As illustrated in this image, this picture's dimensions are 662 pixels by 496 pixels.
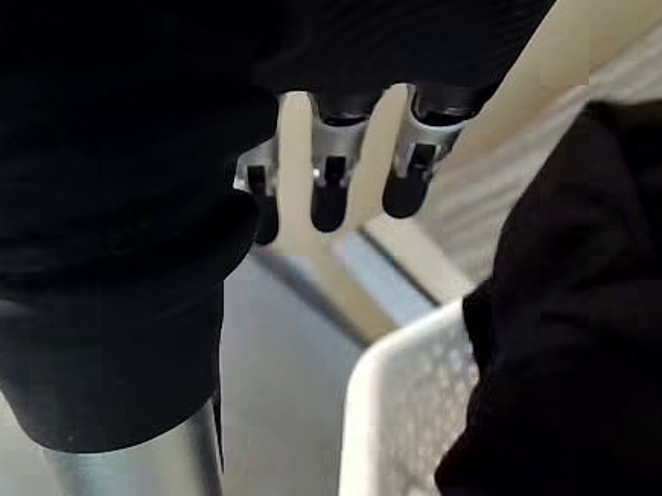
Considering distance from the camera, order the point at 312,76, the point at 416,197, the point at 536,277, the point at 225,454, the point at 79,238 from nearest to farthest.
the point at 79,238 → the point at 312,76 → the point at 416,197 → the point at 536,277 → the point at 225,454

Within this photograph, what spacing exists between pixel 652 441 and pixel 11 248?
23.0 cm

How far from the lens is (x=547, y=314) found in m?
0.222

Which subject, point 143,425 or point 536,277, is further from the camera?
point 536,277

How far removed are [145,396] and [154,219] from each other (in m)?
0.031

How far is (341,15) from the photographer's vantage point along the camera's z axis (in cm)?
7.1

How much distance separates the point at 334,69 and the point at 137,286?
5.0 cm

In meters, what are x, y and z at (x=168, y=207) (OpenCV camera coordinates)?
(-0.022, -0.006, 0.061)

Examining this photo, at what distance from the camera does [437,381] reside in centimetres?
30.9

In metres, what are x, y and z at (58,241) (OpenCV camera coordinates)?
(-0.036, -0.001, 0.057)

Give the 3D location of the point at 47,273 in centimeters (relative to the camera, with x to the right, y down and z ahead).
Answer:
(-3.8, 0.3, 5.9)

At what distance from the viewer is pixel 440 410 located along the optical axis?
306 millimetres

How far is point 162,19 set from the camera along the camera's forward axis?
0.162ft

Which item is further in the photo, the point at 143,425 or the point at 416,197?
the point at 416,197

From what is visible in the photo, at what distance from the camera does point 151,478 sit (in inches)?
3.09

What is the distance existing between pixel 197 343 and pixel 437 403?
0.263 m

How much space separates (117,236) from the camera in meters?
0.060

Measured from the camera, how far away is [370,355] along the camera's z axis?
319mm

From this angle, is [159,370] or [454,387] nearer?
[159,370]

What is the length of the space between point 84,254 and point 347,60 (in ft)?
0.173

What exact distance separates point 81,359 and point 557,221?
0.230 metres

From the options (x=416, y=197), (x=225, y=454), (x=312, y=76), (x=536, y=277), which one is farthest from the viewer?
(x=225, y=454)

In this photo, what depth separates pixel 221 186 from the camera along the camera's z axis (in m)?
0.069
